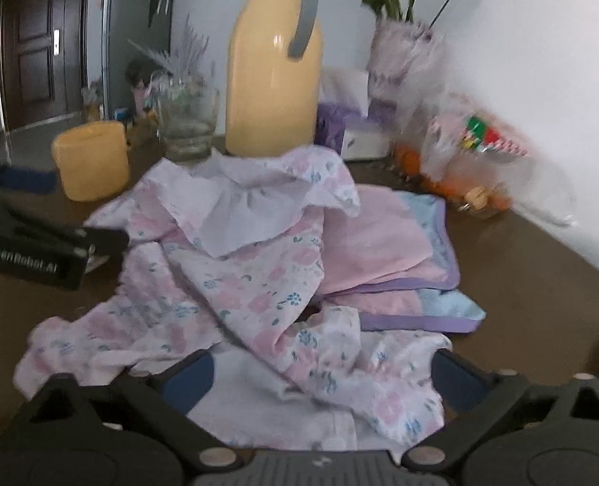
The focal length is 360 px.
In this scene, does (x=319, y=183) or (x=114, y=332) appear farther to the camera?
(x=319, y=183)

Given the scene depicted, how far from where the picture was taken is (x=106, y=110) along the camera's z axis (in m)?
2.48

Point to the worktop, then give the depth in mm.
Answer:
(539, 278), 345 mm

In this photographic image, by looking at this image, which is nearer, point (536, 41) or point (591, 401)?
point (591, 401)

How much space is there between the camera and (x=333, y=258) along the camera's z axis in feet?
1.00

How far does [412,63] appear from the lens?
50.5 centimetres

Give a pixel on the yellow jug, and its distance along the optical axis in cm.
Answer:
(274, 68), 44.3 cm

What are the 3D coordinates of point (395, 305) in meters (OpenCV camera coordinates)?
(0.073, 0.047, 0.262)

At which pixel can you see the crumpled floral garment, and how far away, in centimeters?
(248, 287), 25.4 centimeters

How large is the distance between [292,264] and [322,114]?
38.1cm

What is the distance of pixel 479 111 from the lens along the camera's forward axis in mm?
391

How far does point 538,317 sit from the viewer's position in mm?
287

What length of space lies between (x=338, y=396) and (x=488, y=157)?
34.9cm

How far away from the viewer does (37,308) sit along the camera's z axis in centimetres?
24.6

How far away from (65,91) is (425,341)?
4.63 meters

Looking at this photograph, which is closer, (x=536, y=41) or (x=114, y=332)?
(x=114, y=332)

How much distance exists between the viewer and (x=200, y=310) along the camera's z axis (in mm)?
241

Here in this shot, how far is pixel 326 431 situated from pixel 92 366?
0.504ft

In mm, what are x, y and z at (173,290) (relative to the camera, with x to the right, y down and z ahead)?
(-89, 32, 239)

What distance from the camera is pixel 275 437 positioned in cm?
18.0
